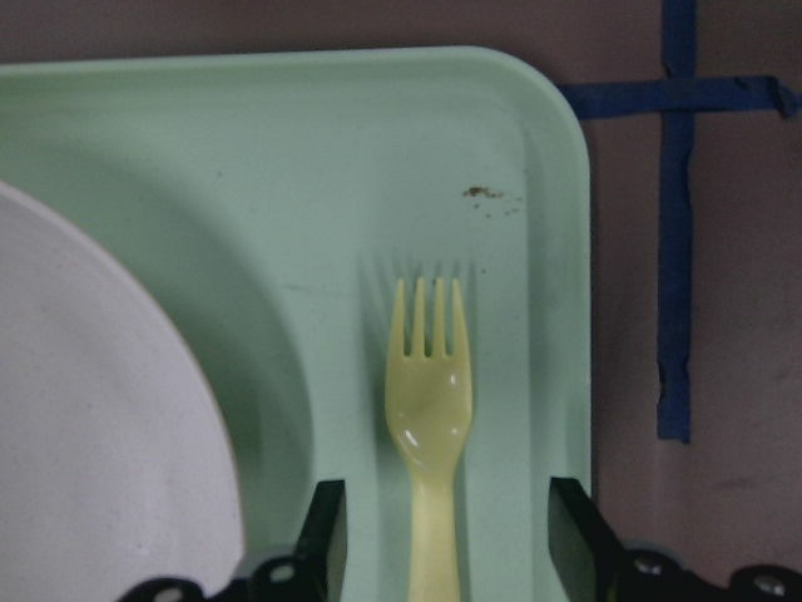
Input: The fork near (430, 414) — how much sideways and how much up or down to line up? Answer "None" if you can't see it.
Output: 0.004 m to the left, then 0.023 m up.
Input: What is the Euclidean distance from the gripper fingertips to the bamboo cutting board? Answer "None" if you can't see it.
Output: None
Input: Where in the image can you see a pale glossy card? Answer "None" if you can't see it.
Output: None
